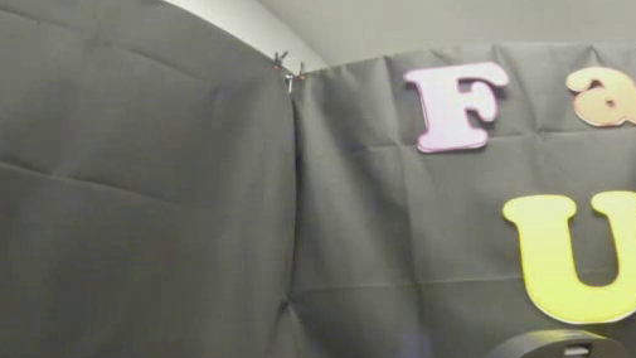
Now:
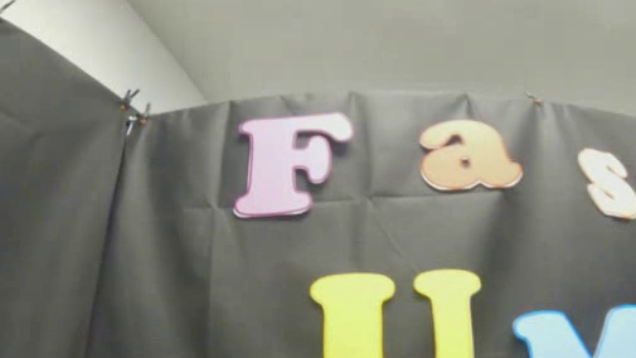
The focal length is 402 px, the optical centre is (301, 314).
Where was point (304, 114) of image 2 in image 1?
[458, 64]
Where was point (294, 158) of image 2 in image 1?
[462, 101]
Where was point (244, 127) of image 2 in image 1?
[408, 77]
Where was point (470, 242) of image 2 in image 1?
[629, 170]
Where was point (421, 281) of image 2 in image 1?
[597, 201]
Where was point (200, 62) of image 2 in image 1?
[316, 31]
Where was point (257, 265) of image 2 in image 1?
[449, 192]
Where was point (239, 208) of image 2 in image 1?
[423, 144]
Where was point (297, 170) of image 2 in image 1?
[468, 111]
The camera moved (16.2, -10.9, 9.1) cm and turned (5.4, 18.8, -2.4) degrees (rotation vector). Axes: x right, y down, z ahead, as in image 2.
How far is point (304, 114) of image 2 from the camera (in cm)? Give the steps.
Same point in image 1: (458, 64)
Lens distortion: too large to triangulate
Depth ≈ 100.1 cm
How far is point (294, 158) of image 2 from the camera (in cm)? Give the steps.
Same point in image 1: (462, 101)
Lens distortion: too large to triangulate
Depth ≈ 94.5 cm
